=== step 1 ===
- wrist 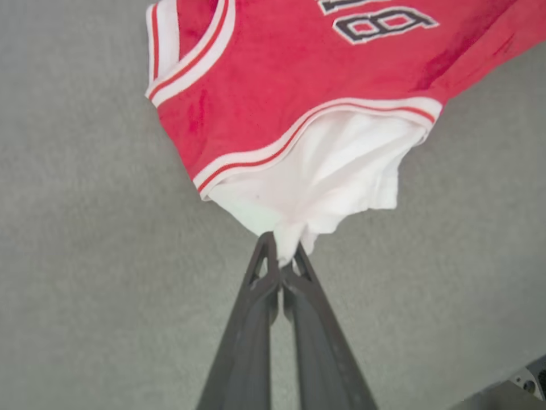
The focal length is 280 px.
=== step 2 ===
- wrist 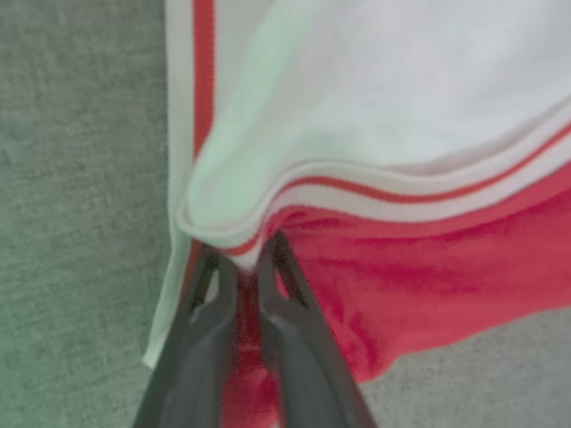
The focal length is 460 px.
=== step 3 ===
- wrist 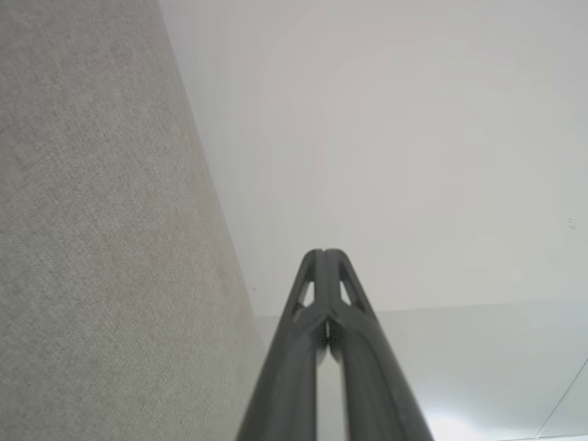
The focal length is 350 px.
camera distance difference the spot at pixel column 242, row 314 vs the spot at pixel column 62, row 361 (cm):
33
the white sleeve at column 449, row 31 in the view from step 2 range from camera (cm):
9
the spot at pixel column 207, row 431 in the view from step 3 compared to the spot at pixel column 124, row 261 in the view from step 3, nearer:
spot at pixel column 124, row 261 in the view from step 3
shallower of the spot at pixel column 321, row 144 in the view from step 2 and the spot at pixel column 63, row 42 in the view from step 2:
spot at pixel column 63, row 42 in the view from step 2
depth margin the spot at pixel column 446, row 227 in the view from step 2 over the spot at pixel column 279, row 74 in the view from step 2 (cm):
3
